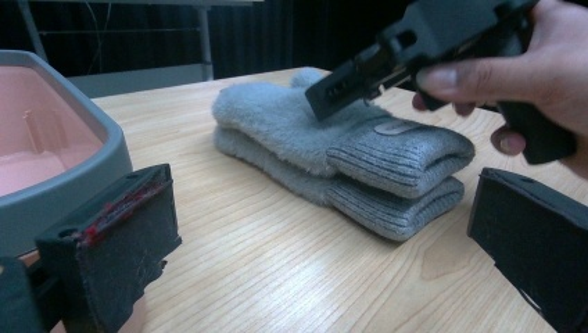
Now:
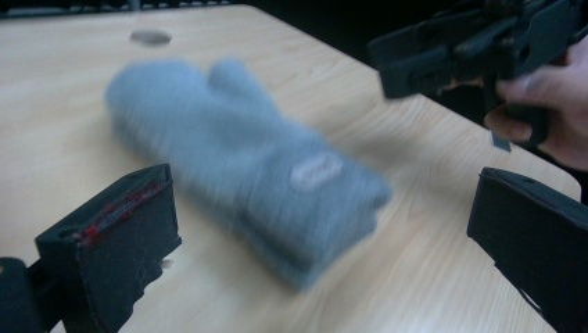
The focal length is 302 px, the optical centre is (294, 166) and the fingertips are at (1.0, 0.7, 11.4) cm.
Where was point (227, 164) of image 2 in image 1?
[318, 134]
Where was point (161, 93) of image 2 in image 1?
[257, 94]
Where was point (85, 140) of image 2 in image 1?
[195, 150]
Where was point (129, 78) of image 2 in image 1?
[232, 90]
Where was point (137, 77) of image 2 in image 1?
[237, 89]
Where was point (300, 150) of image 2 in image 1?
[379, 118]
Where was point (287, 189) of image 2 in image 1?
[374, 134]
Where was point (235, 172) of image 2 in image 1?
[325, 139]
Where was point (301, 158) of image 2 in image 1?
[382, 122]
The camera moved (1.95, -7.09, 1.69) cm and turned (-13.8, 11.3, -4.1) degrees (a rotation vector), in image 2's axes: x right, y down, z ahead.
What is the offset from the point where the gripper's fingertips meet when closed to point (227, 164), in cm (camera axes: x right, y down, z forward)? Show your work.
In image 1: (318, 134)
Lens distortion: small
With the camera's turn undone = (318, 134) rotated by (13.8, -11.3, 4.1) degrees = (263, 56)
Disparity in y = 56 - 164 = -108 px
Pixels from centre = 56 - 166 = -110 px
Depth = (focal length * move down - pixels from centre * move ahead) / disparity = (302 * (-7.09) - (-110) * 1.69) / (-108) = (-2141.18 - (-185.9)) / (-108) = -1955.28 / (-108) = 18.1 cm
Right of the camera = (x - centre x) * depth / focal length = (227 - 294) * 18.1 / 302 = -4.0 cm
Down from the camera = (y - centre y) * depth / focal length = (164 - 166) * 18.1 / 302 = -0.1 cm
Offset = (right, down, depth) - fingertips = (-4.0, -0.1, 18.1) - (1.0, 0.7, 11.4) = (-5.0, -0.8, 6.7) cm
Between the fingers? no
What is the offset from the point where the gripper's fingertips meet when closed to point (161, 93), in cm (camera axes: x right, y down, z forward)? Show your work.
In image 1: (257, 94)
Lens distortion: small
With the camera's turn undone = (257, 94) rotated by (13.8, -11.3, 4.1) degrees = (196, 0)
Disparity in y = 0 - 93 = -93 px
Pixels from centre = 0 - 166 = -166 px
Depth = (focal length * move down - pixels from centre * move ahead) / disparity = (302 * (-7.09) - (-166) * 1.69) / (-93) = (-2141.18 - (-280.54)) / (-93) = -1860.64 / (-93) = 20.0 cm
Right of the camera = (x - centre x) * depth / focal length = (161 - 294) * 20.0 / 302 = -8.8 cm
Down from the camera = (y - centre y) * depth / focal length = (93 - 166) * 20.0 / 302 = -4.8 cm
Offset = (right, down, depth) - fingertips = (-8.8, -4.8, 20.0) - (1.0, 0.7, 11.4) = (-9.8, -5.5, 8.6) cm
Between the fingers? no
